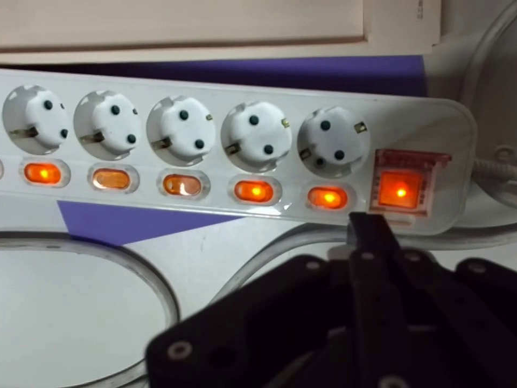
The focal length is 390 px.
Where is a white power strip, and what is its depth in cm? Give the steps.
Location: (147, 143)
Endpoints: (205, 212), (214, 84)
Size in pixels = sqrt((214 - 205)^2 + (212 - 84)^2) = 128 px
True size: about 7.3 cm
Distance from the camera = focal length * true size / size in pixels = 390 * 7.3 / 128 = 22.2 cm
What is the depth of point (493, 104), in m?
0.240
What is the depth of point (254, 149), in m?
0.234
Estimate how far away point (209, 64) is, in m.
0.238
